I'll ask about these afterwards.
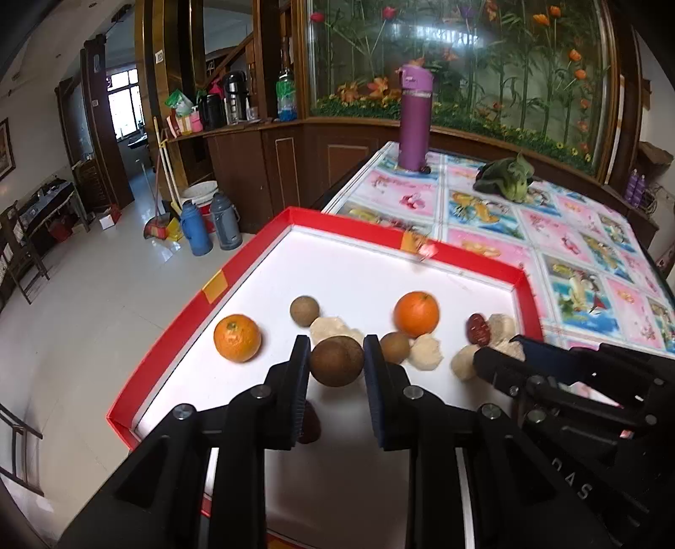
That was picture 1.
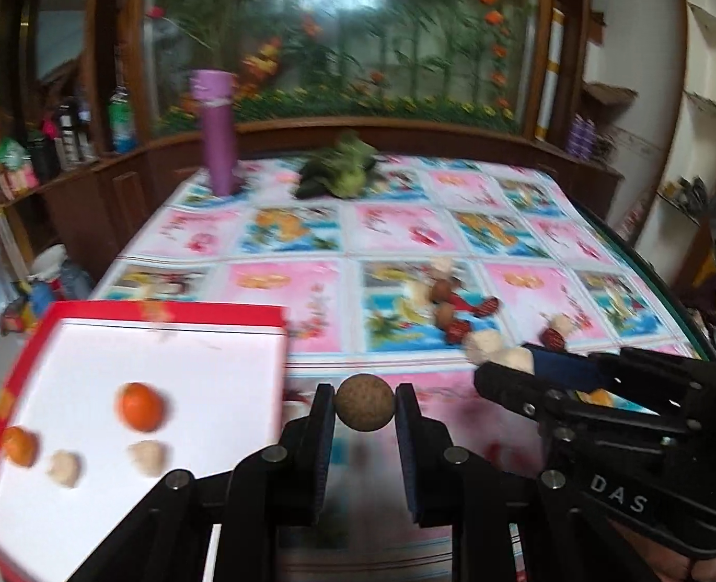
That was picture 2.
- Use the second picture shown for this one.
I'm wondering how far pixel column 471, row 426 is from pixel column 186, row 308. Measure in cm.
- 23.5 centimeters
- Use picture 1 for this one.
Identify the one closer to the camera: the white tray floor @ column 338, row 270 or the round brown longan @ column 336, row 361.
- the round brown longan
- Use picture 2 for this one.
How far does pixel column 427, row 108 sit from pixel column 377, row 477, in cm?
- 139.0 centimeters
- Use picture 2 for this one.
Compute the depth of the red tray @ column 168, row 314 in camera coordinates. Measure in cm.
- 23.2 centimeters
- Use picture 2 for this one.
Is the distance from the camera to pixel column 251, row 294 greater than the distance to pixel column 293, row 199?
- no
